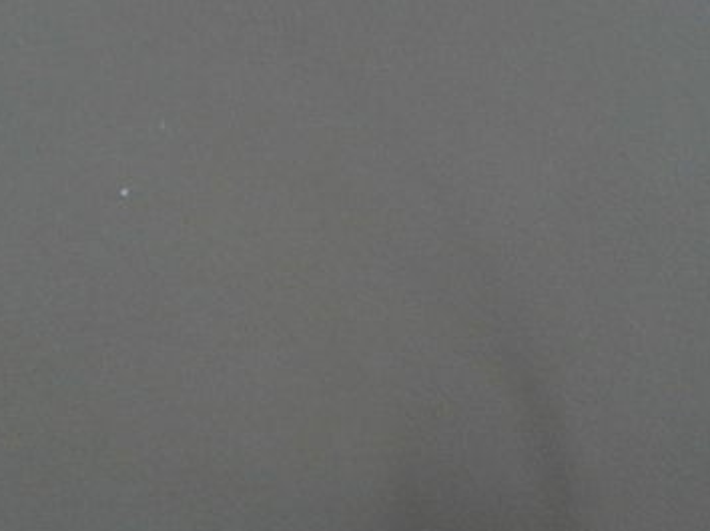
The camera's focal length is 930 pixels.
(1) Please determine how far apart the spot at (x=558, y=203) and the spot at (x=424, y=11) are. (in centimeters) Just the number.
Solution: 4.5
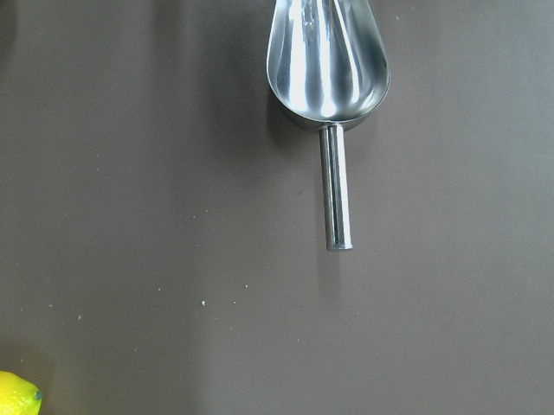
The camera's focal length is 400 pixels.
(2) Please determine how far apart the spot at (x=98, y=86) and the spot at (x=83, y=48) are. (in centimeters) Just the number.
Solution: 3.5
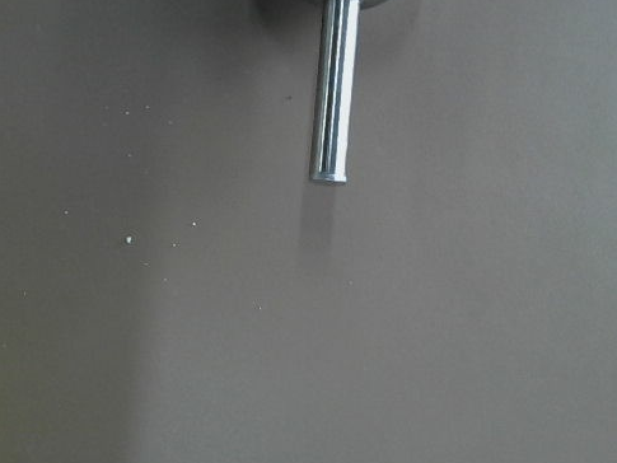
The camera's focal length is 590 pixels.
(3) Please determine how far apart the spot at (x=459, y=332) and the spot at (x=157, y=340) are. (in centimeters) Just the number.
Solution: 17.7
